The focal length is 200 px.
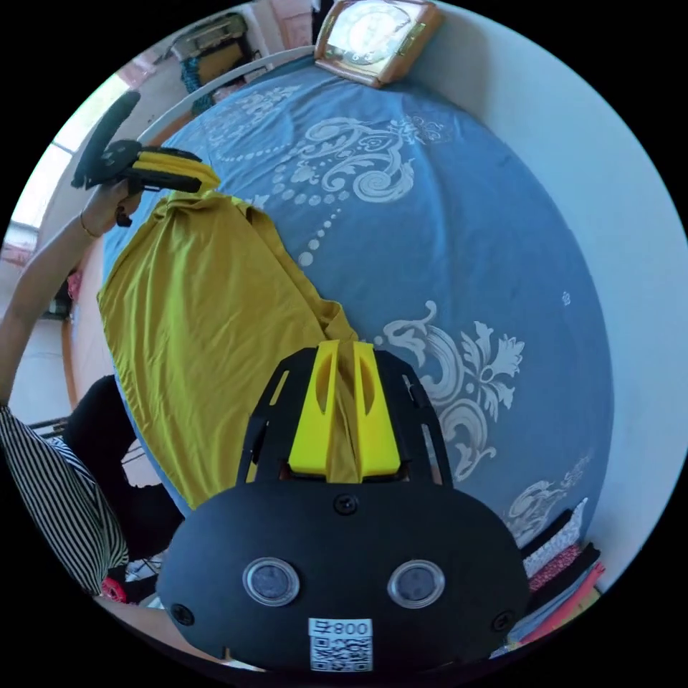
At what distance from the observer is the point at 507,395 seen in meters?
0.279

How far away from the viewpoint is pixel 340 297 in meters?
0.298

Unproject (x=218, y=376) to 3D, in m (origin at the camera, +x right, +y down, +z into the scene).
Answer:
(-0.223, 0.045, 0.309)

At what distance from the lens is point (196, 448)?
0.319 meters

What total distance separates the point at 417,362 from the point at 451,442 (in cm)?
15.2

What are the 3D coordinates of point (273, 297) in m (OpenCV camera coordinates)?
(-0.115, -0.083, 0.297)

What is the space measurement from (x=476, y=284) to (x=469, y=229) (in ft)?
0.331

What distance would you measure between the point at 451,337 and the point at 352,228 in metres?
0.234

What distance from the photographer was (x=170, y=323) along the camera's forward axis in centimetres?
31.9

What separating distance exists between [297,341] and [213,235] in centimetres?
27.5

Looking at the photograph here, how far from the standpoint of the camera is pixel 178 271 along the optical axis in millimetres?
312

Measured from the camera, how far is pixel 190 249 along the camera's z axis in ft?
1.007

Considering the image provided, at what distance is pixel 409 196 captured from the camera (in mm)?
282

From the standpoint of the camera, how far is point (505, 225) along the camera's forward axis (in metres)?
0.265

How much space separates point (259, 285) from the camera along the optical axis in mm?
299

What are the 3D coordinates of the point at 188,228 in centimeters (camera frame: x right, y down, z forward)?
(-34.1, -26.2, 30.4)

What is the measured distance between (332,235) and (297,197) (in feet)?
0.370

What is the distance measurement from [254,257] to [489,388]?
0.449 m
